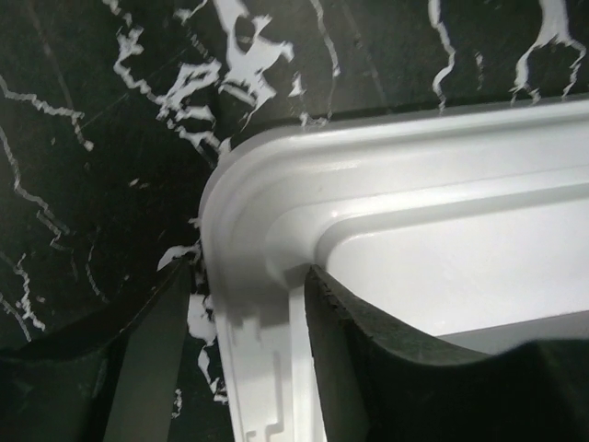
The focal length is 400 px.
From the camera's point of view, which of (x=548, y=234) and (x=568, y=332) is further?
(x=568, y=332)

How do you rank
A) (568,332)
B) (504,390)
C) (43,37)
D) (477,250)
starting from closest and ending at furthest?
(504,390)
(43,37)
(477,250)
(568,332)

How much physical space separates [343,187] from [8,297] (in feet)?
0.42

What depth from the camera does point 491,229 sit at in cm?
16.1

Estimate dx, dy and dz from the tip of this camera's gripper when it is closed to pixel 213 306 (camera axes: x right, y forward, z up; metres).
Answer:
(-0.014, 0.010, -0.015)

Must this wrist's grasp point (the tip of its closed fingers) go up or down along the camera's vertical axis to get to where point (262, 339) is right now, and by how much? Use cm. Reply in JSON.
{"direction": "down", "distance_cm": 3.1}

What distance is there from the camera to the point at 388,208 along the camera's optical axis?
15.0cm

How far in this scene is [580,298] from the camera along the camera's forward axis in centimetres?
19.0

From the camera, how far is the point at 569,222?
0.552ft

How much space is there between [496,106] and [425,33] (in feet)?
0.13

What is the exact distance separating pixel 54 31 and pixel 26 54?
10 mm

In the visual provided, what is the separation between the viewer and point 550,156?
155mm

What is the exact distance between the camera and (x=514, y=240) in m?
0.17

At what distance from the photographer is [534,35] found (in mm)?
137

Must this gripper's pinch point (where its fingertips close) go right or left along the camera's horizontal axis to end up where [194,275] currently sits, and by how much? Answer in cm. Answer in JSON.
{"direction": "left", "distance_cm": 1.9}

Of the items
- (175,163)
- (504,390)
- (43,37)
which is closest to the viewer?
(504,390)

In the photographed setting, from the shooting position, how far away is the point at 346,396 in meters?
0.08

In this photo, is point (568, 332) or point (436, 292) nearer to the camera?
point (436, 292)

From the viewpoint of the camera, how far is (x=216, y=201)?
13.5cm

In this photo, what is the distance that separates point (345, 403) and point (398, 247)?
82 mm

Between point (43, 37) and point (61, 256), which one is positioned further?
point (61, 256)

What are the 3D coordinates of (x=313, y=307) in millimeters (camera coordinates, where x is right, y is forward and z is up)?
(6, 126, -27)

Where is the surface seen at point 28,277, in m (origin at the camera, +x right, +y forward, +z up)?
(-0.096, 0.133, -0.020)

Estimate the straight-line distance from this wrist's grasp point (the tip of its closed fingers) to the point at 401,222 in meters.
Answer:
0.06

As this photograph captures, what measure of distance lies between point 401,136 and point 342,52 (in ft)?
0.12

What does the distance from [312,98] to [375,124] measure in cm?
2.4

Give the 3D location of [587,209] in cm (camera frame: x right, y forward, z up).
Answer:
(11.4, 16.8, 0.4)
